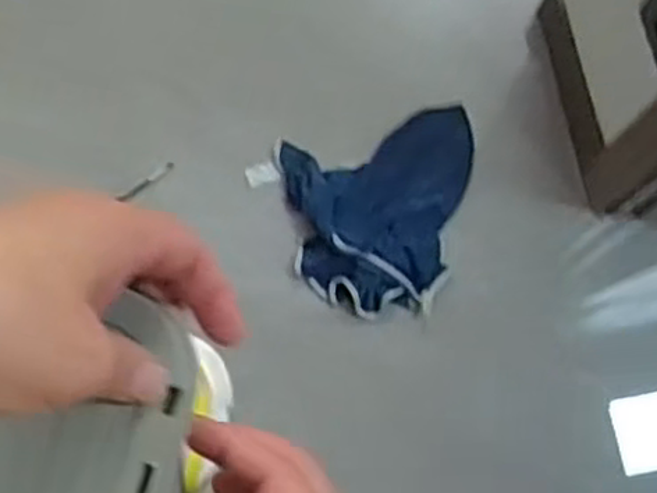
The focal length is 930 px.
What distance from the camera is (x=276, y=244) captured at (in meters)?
1.222

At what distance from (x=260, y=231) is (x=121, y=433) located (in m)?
0.920

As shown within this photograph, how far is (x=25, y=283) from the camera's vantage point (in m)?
0.239

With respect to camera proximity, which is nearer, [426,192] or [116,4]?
[426,192]

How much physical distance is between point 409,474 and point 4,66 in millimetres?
995

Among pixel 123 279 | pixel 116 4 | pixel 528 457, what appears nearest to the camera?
pixel 123 279

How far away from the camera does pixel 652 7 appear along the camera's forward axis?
3.243ft

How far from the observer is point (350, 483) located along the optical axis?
1.210 meters

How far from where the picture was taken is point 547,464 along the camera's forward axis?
1.185m

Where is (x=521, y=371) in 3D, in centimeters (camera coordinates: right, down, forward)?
(24.2, 15.7, 117.8)

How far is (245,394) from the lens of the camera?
124.6 cm

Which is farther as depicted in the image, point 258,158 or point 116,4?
point 116,4

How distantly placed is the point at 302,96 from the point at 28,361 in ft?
3.383

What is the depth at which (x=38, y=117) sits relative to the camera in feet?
5.373

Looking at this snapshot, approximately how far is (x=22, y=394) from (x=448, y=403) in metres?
0.992

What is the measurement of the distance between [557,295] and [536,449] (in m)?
0.416

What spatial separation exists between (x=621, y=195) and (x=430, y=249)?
25.3 cm

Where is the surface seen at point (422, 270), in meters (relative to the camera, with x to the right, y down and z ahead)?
(0.122, 0.032, 1.217)

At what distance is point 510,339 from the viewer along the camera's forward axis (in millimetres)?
1179

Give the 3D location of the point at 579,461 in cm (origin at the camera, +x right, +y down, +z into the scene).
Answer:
(33.1, 28.4, 123.8)

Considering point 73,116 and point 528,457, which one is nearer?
point 528,457

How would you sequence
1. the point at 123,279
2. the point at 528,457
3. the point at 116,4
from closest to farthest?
the point at 123,279 → the point at 528,457 → the point at 116,4

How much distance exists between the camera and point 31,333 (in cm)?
24.2
